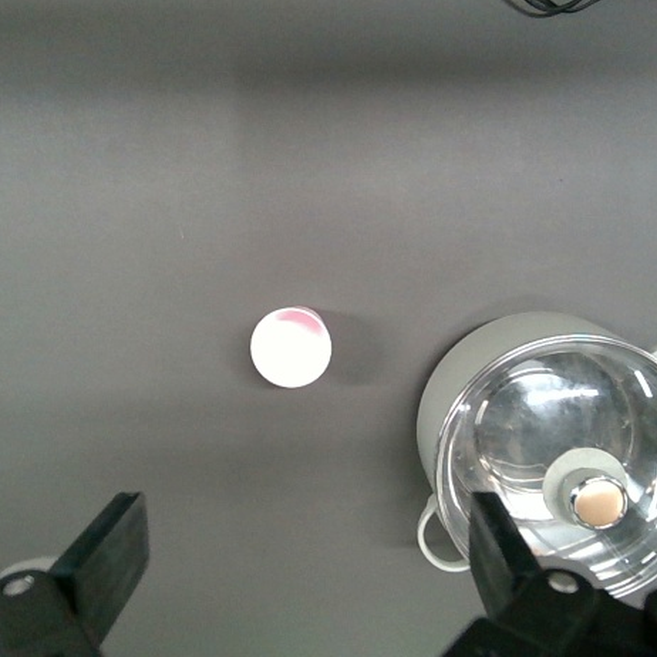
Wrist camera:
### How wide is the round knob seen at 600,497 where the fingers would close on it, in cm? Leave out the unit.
4.3

